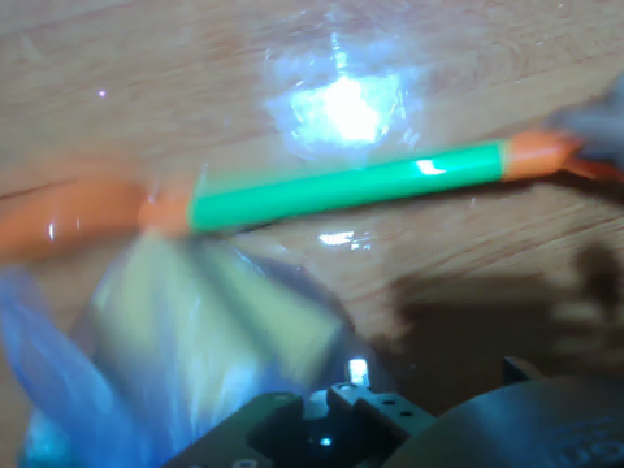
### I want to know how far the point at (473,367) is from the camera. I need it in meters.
approx. 0.384 m

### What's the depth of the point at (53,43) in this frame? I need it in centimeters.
approx. 39.3 cm

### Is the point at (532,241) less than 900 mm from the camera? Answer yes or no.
yes

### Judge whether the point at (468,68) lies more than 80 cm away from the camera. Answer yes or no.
no

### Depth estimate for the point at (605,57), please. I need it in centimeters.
approx. 35.9 cm

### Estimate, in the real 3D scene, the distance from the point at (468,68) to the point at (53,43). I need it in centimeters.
approx. 26.8 cm

